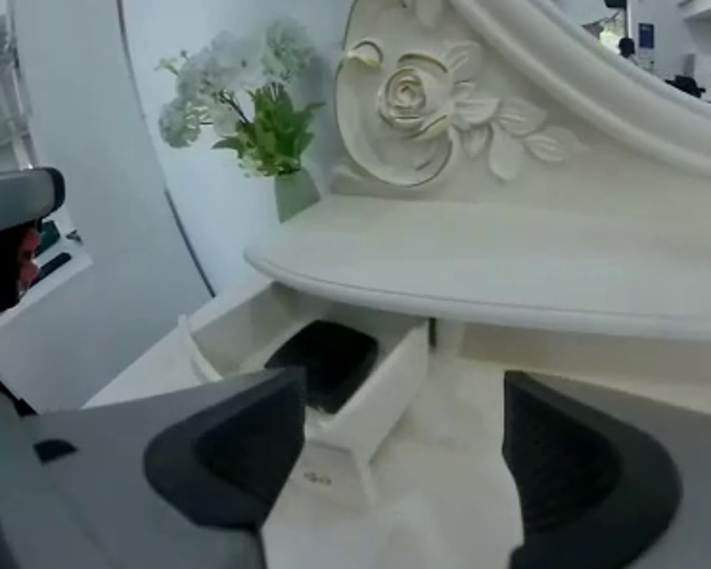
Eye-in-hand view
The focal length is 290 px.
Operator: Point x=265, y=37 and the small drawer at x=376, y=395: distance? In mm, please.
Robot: Approximately 250 mm.
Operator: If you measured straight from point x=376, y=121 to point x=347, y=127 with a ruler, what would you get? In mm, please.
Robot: Approximately 32 mm.
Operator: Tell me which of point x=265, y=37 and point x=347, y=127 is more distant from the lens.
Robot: Point x=347, y=127.
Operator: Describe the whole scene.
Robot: A white vanity with a carved rose and a curved mirror frame fills much of the view, and its open drawer has a dark, rounded object in it. White flowers with green leaves stand in a vase to the left. Two gripper fingers with dark pads are in the foreground.
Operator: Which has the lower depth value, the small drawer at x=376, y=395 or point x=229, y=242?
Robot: The small drawer at x=376, y=395.
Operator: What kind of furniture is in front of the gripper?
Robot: It is a white dressing table with carved floral decoration.
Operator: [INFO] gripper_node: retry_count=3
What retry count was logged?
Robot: The logged retry count is 3.
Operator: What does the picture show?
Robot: A gripper's two dark-tipped fingers reach toward a white vanity with an open drawer holding a black object.
